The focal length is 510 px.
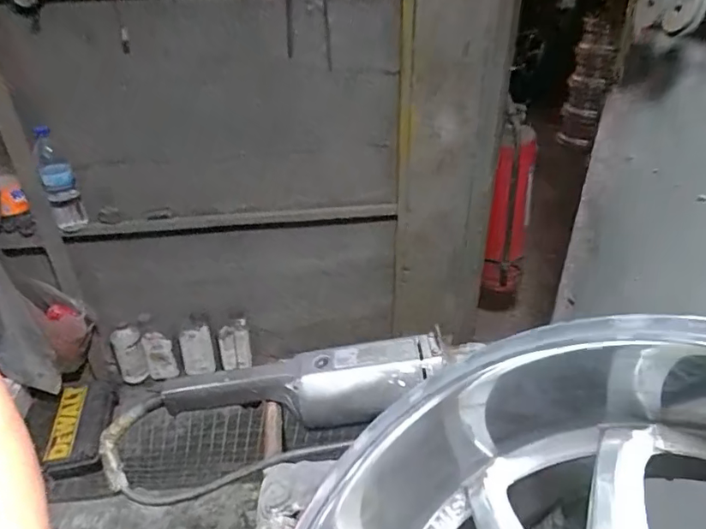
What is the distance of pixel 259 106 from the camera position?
50.49 inches

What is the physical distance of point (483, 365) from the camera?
1.308 feet

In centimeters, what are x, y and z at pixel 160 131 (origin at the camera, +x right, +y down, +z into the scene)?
(-46.0, -31.9, 122.9)

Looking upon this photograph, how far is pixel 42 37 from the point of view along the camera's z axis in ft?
3.464

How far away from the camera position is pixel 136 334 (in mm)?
1406

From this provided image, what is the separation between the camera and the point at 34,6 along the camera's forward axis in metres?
1.023

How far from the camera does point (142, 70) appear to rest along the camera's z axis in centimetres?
112.3

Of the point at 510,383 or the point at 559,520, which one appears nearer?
the point at 510,383

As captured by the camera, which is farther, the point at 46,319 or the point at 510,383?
the point at 46,319

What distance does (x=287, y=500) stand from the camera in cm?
51.6

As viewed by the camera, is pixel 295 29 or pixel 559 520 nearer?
pixel 559 520

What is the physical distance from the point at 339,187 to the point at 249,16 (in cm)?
44.4

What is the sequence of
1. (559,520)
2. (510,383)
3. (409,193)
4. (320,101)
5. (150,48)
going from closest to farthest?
(510,383), (559,520), (150,48), (320,101), (409,193)

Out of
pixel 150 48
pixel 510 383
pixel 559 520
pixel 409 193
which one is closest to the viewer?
pixel 510 383

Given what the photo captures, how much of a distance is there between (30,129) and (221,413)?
836 mm

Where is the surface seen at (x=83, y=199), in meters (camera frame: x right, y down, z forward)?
(-0.644, -0.157, 1.229)

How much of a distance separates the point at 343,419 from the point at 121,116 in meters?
0.934

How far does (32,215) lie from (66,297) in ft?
0.737

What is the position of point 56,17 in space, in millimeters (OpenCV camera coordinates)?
(-596, -498, 1036)

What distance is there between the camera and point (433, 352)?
604 mm

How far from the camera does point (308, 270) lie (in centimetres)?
147.9

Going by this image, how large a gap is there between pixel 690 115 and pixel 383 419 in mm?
549

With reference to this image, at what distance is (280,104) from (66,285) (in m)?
0.710
